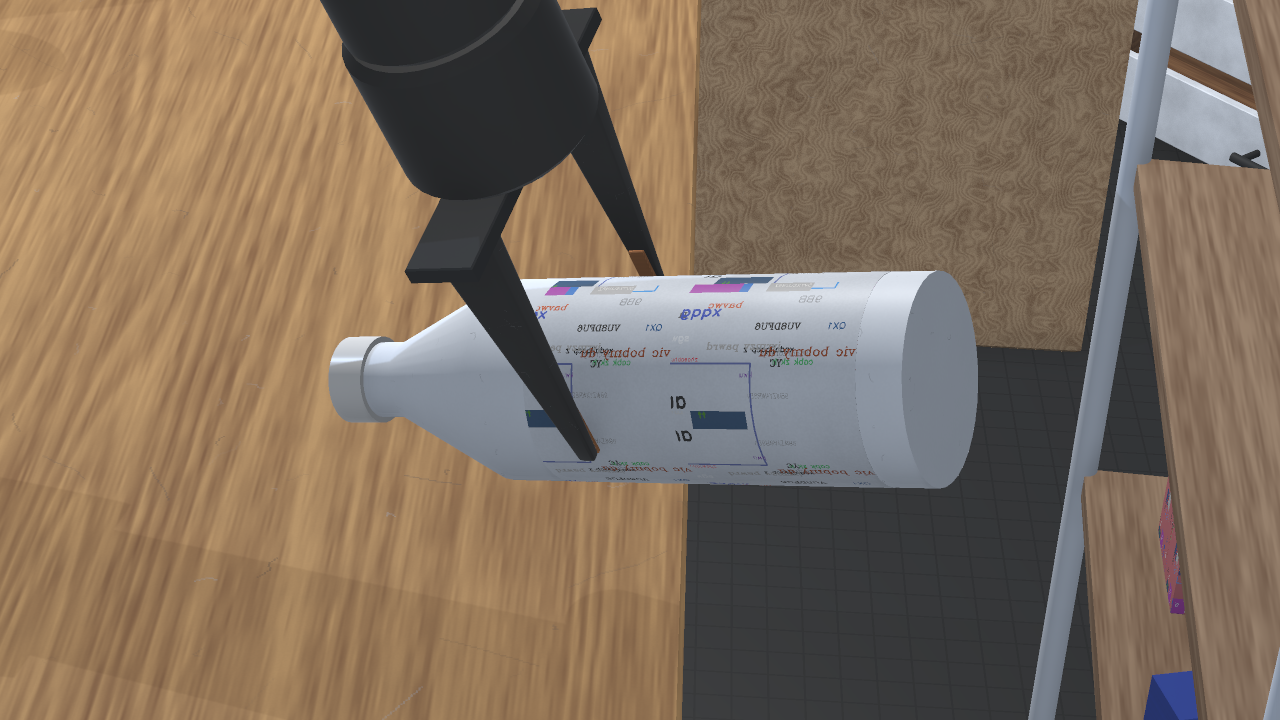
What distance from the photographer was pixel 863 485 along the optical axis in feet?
2.65

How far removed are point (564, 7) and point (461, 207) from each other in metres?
0.62

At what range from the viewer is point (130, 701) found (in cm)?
87.3

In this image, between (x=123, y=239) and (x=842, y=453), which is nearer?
(x=842, y=453)

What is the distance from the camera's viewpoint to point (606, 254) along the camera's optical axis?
3.758ft

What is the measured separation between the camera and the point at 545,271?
1.13m

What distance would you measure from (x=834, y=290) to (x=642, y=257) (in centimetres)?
8.5

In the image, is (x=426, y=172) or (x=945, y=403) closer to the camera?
(x=426, y=172)

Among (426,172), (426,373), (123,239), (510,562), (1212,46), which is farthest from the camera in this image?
(1212,46)

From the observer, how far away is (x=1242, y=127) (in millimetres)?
2799

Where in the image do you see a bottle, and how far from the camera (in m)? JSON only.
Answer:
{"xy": [700, 380], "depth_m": 0.804}

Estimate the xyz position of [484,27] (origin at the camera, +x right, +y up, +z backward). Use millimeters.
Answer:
(-44, 93, -723)

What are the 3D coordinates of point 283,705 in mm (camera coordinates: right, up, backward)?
(-121, -117, -875)

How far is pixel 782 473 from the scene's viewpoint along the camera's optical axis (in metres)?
0.81

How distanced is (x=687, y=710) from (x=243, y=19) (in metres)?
0.88

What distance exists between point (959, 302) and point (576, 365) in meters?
0.12

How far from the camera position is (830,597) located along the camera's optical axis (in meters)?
2.18

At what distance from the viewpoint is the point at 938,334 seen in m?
0.80
